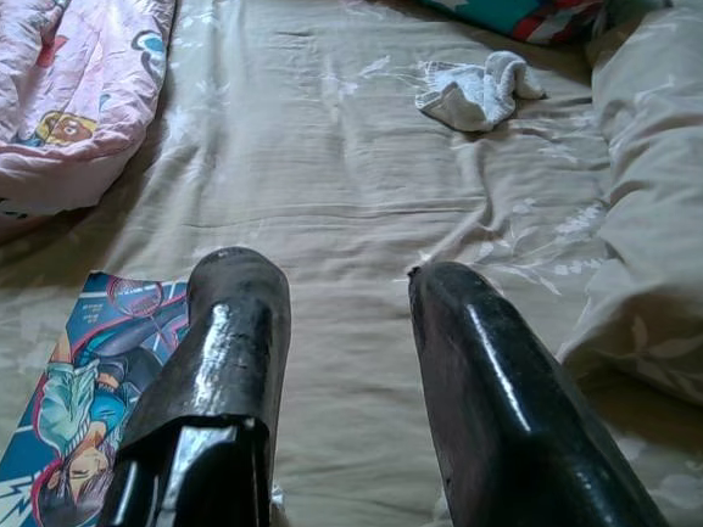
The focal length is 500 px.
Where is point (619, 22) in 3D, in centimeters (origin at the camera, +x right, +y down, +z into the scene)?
(41.4, -37.3, 76.9)

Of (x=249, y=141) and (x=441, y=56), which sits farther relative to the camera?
(x=441, y=56)

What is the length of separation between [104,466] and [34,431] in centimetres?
5.9

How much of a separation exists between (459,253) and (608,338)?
163 mm

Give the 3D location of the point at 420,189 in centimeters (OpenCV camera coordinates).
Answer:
(7.8, -8.5, 55.8)

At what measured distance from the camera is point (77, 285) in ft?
1.424

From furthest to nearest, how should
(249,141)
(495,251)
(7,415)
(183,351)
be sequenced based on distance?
1. (249,141)
2. (495,251)
3. (7,415)
4. (183,351)

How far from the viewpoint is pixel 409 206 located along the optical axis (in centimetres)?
53.8

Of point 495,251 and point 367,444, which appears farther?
point 495,251

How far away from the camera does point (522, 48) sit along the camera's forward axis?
0.790 m

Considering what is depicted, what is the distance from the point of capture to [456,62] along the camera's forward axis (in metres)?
0.750

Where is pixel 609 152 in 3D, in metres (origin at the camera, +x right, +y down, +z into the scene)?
(0.310, -0.134, 0.597)

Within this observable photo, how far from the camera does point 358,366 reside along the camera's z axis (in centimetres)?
39.6

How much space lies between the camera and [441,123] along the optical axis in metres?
0.651

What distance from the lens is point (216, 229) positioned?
0.496 meters

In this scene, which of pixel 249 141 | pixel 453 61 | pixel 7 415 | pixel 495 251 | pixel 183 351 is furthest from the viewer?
pixel 453 61

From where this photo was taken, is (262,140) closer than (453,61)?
Yes

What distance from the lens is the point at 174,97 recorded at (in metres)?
0.634

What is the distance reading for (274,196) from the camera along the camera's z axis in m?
0.534

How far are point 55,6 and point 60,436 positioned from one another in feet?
2.285

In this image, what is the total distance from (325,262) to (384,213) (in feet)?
0.315

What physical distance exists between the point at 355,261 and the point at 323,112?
0.871 ft

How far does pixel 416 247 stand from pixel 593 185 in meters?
0.251
